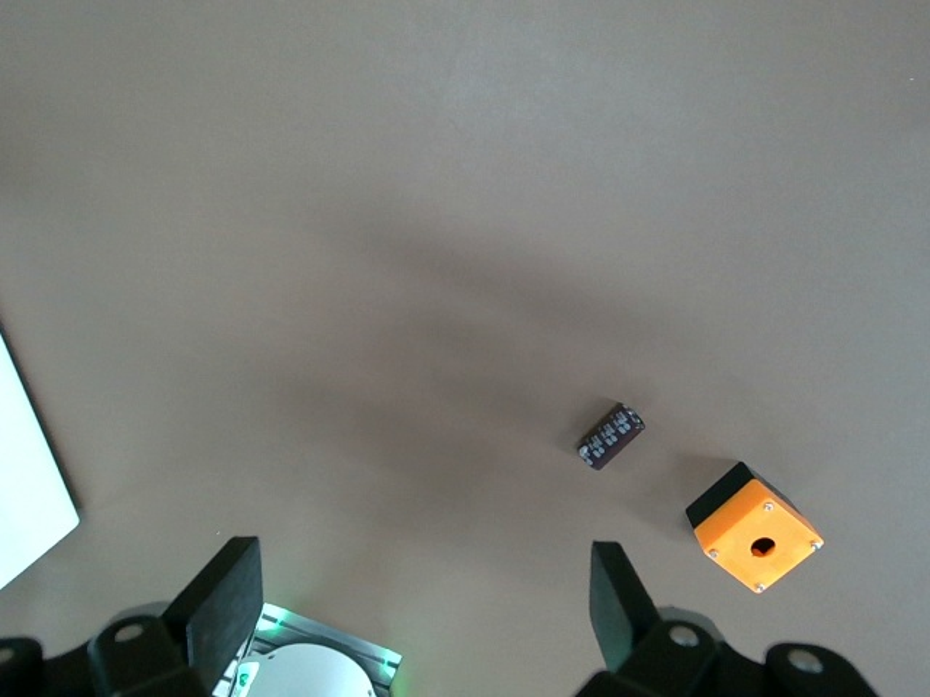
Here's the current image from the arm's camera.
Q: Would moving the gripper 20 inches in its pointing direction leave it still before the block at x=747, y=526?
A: no
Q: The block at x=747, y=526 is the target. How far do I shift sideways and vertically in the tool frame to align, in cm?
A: It's 25.8 centimetres right and 13.1 centimetres down in the gripper's frame.
